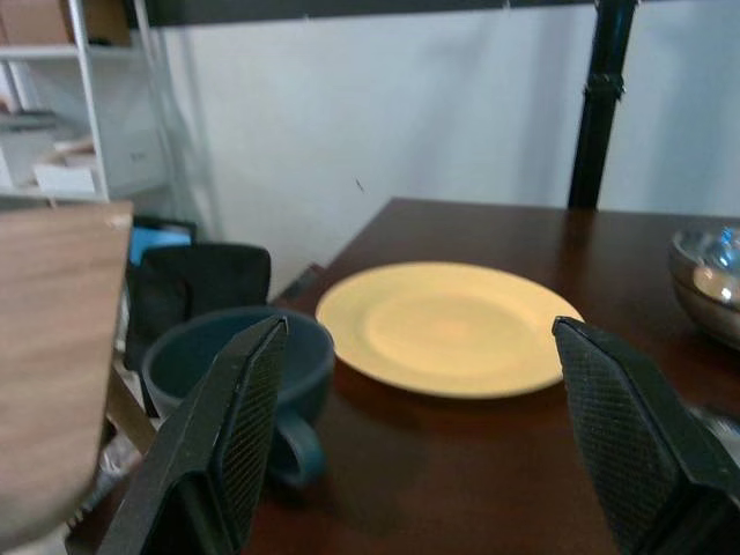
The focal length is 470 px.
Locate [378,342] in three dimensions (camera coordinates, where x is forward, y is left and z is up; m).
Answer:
(0.359, -0.006, -0.056)

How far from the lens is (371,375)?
0.310 meters

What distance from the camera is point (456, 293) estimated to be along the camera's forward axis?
440mm

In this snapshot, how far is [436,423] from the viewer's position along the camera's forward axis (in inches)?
10.89

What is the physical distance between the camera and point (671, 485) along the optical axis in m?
0.065

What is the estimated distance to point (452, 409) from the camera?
288 mm

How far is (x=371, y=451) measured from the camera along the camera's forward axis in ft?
0.842

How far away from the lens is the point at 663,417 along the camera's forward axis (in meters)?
0.072

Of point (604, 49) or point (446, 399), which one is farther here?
point (604, 49)

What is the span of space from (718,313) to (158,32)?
1.399 metres

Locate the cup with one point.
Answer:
(310, 368)

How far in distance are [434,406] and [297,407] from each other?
0.331 ft

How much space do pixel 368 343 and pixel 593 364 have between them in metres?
0.272

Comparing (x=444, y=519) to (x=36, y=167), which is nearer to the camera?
(x=444, y=519)

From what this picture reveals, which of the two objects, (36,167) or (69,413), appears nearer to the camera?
(69,413)

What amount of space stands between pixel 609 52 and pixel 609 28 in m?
0.036

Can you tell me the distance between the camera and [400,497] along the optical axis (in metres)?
0.228

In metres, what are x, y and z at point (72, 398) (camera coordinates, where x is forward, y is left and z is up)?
(0.276, 0.176, -0.076)
